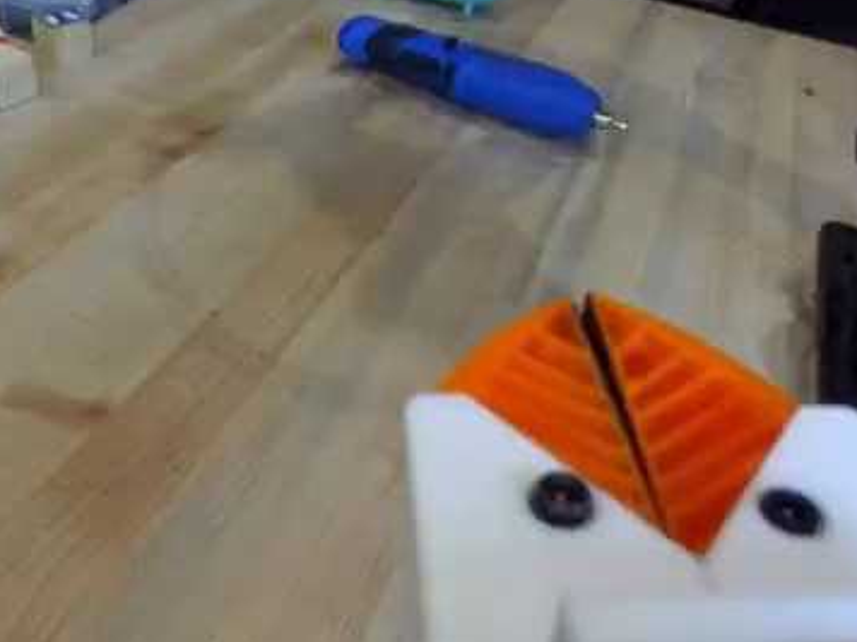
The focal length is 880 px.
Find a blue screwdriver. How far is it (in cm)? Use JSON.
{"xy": [509, 87], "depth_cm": 60.9}
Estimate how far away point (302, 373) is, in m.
0.404
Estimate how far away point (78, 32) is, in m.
0.617
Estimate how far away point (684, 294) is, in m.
0.492
